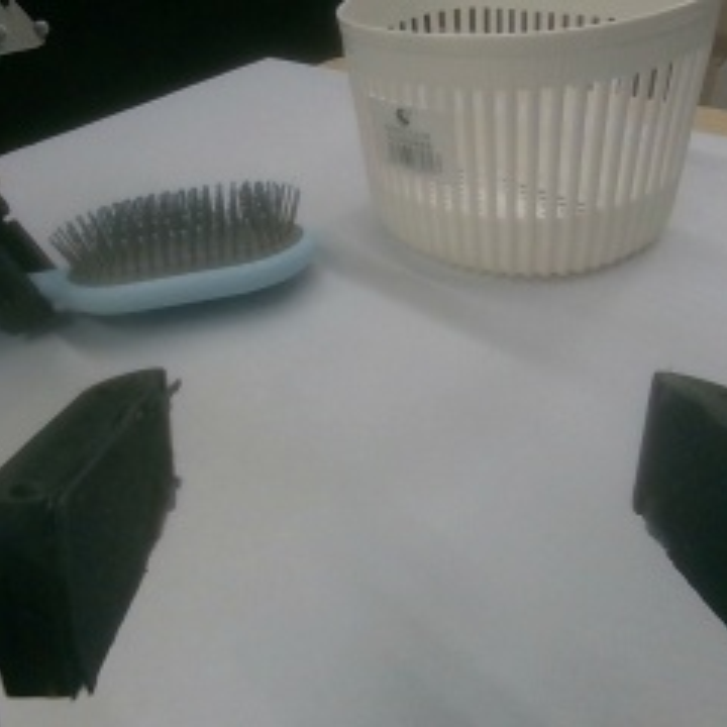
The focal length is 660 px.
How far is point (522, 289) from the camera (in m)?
0.284
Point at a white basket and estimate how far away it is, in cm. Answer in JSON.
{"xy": [525, 98], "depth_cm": 23.8}
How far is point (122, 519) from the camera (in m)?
0.076
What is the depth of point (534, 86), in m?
0.234
